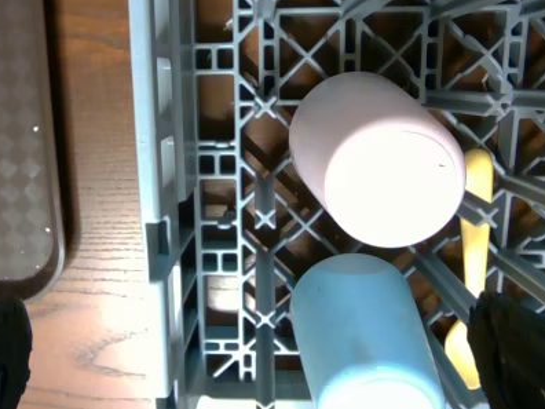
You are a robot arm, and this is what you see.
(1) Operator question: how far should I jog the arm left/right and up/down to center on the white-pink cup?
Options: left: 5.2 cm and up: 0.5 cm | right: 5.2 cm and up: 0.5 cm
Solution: right: 5.2 cm and up: 0.5 cm
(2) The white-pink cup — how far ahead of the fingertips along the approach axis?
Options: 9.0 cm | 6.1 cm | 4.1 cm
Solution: 9.0 cm
